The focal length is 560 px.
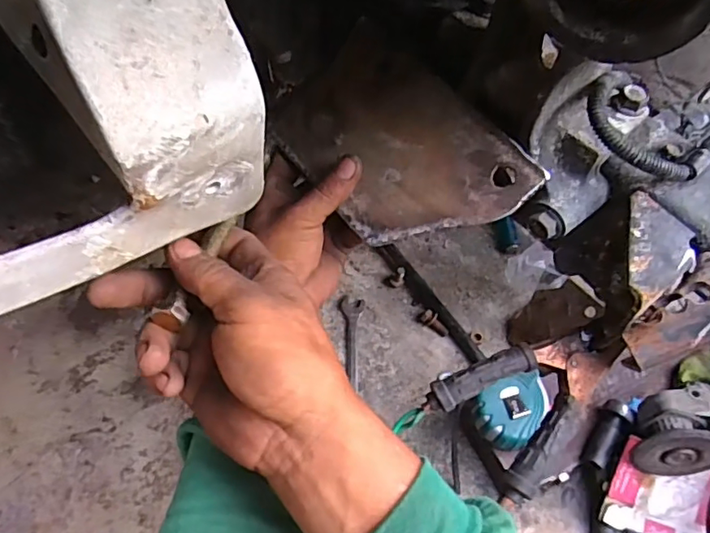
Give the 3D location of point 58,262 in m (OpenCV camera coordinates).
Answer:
(-0.117, -0.001, 0.221)

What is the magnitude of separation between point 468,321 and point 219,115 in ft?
2.20

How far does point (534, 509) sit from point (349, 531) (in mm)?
507

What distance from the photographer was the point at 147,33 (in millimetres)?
195

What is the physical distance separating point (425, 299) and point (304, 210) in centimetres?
46.8

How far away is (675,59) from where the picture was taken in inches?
57.41

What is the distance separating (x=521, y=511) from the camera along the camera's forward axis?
26.49 inches

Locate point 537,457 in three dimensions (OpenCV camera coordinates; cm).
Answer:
(11.5, 12.0, 35.2)

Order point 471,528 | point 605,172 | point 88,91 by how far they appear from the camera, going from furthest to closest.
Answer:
point 605,172
point 471,528
point 88,91

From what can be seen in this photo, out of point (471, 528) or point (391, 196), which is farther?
point (391, 196)

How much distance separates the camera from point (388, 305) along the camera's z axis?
32.76 inches

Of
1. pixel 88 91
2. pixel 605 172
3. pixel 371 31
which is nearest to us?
pixel 88 91

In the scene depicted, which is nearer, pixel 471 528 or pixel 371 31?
pixel 471 528

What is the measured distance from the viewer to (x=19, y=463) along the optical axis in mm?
702

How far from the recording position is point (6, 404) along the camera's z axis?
29.29 inches

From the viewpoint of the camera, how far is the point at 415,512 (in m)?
0.25

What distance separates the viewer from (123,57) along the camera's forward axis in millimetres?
193

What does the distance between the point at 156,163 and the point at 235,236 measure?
5.10 inches

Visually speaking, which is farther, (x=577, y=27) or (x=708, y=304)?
(x=708, y=304)

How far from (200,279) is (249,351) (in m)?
0.05

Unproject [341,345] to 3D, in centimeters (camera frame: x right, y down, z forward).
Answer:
(-1.9, 11.1, 78.7)

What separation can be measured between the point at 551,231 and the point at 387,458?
190 millimetres

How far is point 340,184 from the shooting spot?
1.274ft
